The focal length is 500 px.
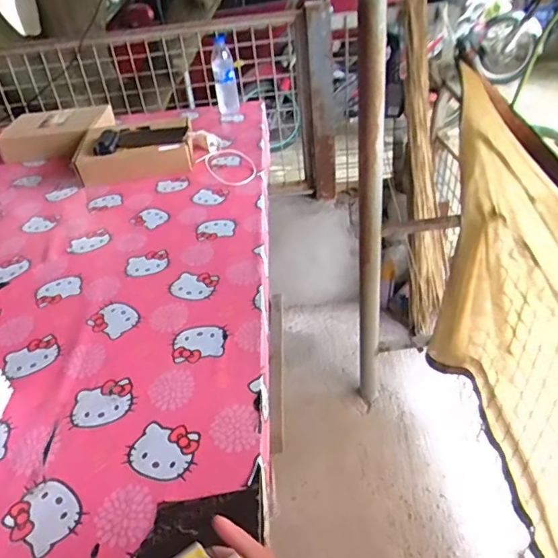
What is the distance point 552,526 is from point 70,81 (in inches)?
75.34

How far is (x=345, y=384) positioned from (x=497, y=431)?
0.530 m

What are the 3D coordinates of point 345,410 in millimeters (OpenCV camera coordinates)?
(231, 454, 1713)

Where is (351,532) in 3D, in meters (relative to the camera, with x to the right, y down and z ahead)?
(0.203, 0.711, 1.394)

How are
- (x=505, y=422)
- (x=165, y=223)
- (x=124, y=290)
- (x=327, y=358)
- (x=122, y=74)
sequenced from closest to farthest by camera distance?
(x=124, y=290) → (x=165, y=223) → (x=505, y=422) → (x=122, y=74) → (x=327, y=358)

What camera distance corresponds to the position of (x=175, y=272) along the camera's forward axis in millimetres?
902

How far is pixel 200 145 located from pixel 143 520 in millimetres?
1024

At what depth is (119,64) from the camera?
1.693 m

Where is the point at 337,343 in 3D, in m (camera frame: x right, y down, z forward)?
(0.231, 0.255, 1.971)

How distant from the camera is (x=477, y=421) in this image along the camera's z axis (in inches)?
63.70

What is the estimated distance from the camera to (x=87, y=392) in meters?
0.685

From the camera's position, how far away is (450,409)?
65.77 inches

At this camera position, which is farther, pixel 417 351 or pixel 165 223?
pixel 417 351

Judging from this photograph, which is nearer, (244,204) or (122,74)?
(244,204)

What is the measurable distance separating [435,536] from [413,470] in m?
0.216

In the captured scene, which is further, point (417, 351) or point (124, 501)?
point (417, 351)

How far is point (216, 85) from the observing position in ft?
5.175

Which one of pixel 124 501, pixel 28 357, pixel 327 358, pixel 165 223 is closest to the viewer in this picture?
pixel 124 501

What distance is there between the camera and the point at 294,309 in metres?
2.140

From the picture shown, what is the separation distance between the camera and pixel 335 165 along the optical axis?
6.161 ft

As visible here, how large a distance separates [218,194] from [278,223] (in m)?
0.878

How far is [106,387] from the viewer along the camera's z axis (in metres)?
0.691

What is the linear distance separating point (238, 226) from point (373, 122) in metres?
0.424
